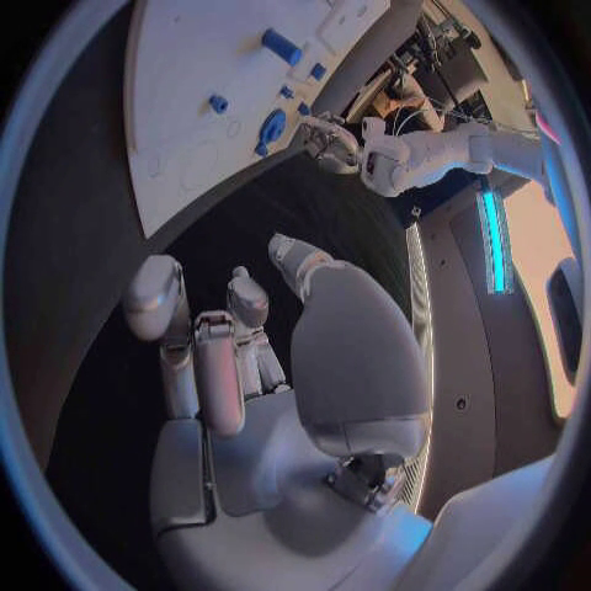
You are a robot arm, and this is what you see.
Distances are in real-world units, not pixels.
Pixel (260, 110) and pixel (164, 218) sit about 19.0 centimetres from each other.
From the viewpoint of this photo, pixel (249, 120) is 19.1 centimetres away.
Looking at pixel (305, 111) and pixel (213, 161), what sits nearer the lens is pixel (213, 161).
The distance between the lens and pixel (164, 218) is 18.3 centimetres.
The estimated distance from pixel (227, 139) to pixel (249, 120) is 4.3 centimetres.
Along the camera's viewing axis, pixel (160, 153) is 11.3 centimetres out.
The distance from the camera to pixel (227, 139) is 18.8 centimetres.
